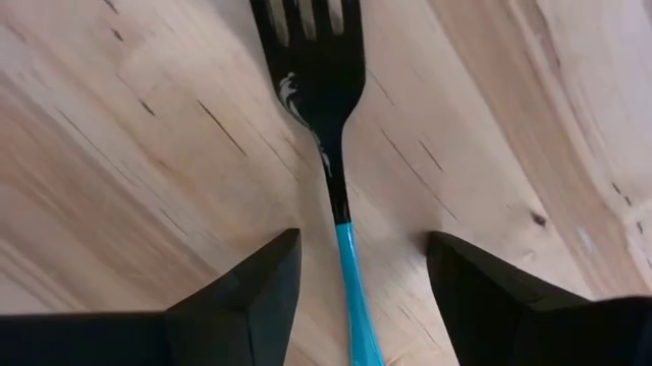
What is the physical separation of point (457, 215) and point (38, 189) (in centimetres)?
11.7

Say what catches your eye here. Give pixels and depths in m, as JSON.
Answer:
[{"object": "fork", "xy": [326, 133], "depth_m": 0.082}]

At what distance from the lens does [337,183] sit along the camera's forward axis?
8.7 centimetres

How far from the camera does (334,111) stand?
0.080 metres

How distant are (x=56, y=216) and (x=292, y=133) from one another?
7.3 cm

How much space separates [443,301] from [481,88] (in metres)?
0.056

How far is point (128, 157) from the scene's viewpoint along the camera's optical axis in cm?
8.6

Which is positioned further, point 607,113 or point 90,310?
point 90,310

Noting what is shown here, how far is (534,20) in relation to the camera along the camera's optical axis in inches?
2.84

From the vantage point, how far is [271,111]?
0.081 meters

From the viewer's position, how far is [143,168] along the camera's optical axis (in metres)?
0.087

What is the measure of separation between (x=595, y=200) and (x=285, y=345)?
0.298 ft

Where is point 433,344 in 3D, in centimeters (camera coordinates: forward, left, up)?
(11.0, -3.4, -5.4)

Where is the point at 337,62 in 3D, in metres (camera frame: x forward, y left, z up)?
(0.076, -0.001, 0.028)

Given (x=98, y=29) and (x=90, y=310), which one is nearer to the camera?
(x=98, y=29)

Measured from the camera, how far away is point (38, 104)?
3.19 inches

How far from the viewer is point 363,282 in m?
0.100

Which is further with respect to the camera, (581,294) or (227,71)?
(581,294)
